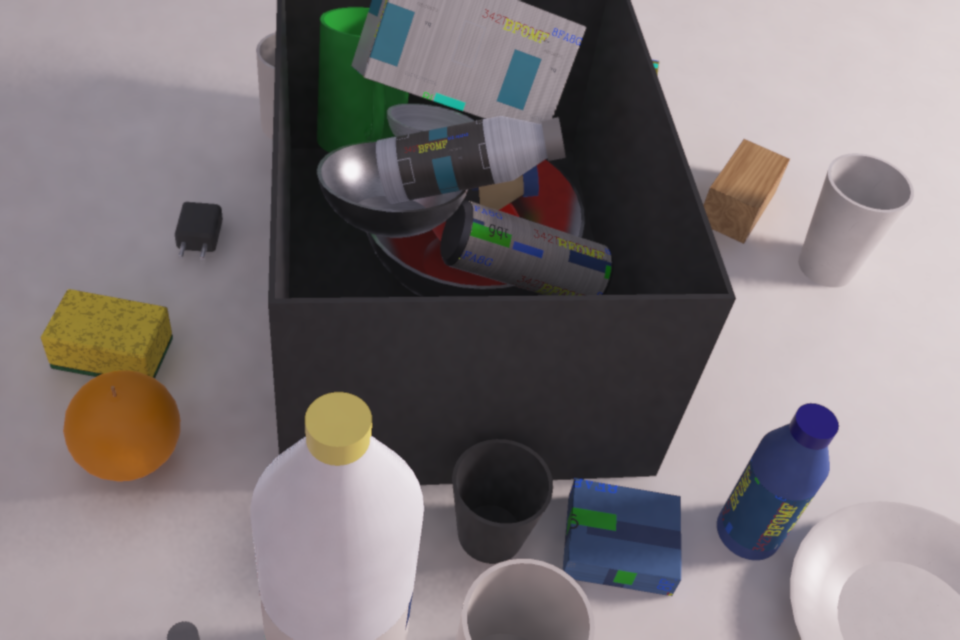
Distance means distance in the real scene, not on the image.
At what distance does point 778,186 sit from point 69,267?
2.327ft

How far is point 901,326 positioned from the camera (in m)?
0.981

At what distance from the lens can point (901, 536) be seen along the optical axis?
0.815 meters

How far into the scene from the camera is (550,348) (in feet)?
2.276

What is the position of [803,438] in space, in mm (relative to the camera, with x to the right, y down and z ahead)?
(219, 80, 698)

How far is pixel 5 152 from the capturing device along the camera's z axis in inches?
39.39

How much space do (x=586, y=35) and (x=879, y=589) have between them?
55.1 cm

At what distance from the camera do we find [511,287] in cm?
85.2

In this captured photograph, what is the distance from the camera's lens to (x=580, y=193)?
3.439 ft

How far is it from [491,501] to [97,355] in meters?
0.333

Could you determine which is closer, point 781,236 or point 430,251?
point 430,251

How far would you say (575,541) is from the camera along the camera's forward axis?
0.763m

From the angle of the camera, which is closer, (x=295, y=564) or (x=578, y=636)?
(x=295, y=564)

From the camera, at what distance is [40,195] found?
96.9 centimetres

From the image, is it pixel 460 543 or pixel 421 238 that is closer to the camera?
pixel 460 543

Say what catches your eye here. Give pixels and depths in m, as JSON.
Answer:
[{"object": "bottle", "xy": [464, 156], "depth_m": 0.754}]

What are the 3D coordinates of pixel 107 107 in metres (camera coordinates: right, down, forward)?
(-0.382, -0.218, 1.059)

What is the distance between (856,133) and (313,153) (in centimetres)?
60.9
